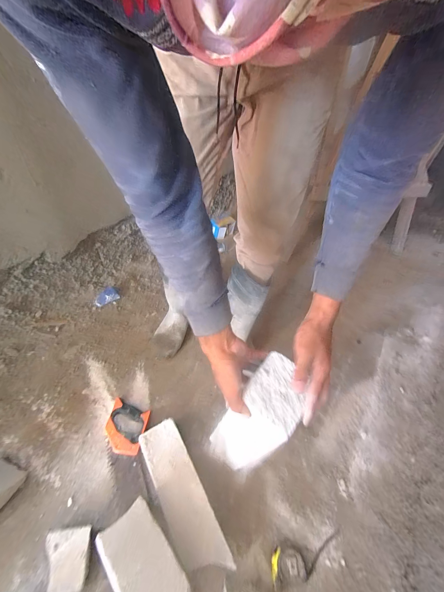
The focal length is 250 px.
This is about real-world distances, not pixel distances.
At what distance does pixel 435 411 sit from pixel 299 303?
579mm

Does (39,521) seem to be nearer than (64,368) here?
Yes

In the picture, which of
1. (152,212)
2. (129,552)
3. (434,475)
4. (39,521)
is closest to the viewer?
(152,212)

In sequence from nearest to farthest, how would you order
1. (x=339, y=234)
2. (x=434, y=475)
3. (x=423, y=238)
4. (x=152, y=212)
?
1. (x=152, y=212)
2. (x=339, y=234)
3. (x=434, y=475)
4. (x=423, y=238)

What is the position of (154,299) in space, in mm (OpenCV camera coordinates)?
(-291, 16, 1075)

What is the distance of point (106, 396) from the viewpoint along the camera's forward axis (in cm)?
79.3

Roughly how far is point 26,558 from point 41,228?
0.808 meters

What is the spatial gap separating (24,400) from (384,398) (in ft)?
3.926

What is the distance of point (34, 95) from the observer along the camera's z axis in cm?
59.4

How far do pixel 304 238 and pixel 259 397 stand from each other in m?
0.934

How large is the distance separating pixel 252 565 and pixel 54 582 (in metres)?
0.415

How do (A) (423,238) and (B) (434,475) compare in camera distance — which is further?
(A) (423,238)

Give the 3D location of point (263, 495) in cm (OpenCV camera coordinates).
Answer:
(11.3, 53.9, 67.7)

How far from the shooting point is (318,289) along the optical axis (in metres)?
0.419

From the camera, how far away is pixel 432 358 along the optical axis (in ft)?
3.250

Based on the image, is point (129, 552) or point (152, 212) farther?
point (129, 552)

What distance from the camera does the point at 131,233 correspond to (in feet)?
3.439

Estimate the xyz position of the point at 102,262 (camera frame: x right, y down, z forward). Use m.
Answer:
(-0.487, -0.138, 1.021)

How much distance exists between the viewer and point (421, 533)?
0.620m

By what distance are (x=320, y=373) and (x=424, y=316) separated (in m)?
1.085

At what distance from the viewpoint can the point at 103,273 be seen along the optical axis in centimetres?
105.0

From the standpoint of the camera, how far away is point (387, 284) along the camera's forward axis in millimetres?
1207

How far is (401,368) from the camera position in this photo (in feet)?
3.124
